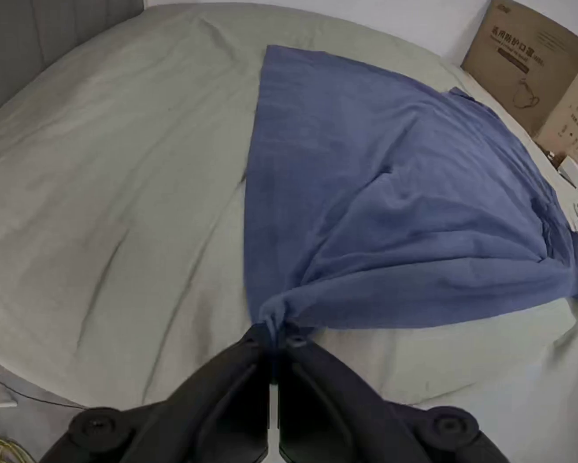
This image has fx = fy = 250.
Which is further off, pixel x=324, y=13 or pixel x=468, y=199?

pixel x=324, y=13

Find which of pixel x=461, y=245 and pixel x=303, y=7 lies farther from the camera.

pixel x=303, y=7

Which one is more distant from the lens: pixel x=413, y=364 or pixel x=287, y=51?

pixel x=287, y=51

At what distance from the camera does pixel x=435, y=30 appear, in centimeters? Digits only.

78.1

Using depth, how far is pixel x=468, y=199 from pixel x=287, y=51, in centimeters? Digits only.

37.6

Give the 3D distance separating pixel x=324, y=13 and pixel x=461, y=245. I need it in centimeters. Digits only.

106.0

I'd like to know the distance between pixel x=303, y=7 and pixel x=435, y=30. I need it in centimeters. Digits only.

62.3

